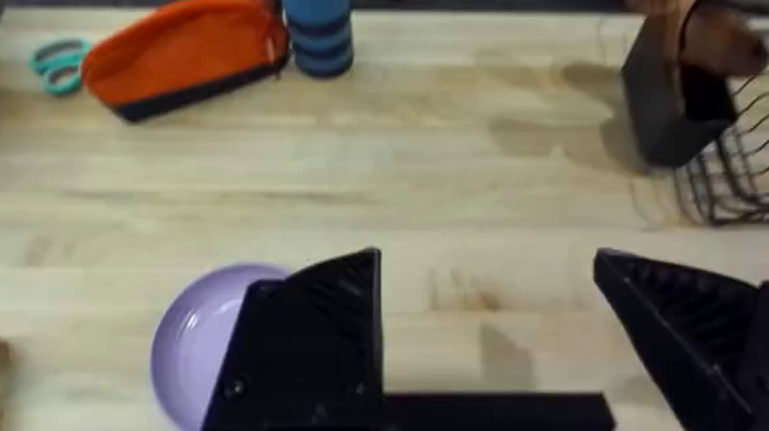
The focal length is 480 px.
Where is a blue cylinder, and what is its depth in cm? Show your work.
Position in the image: (318, 28)
Endpoints: (289, 29), (351, 27)
Apparent span = sqrt((351 - 289)^2 + (29 - 27)^2) = 62 px
Real span ≈ 7.1 cm
Distance from the camera = focal length * real span / apparent span = 480 * 7.1 / 62 = 55.0 cm
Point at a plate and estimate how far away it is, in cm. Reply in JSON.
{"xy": [201, 344], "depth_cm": 49.0}
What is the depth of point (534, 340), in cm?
49.4
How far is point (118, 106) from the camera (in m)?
0.561
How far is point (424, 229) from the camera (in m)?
0.539
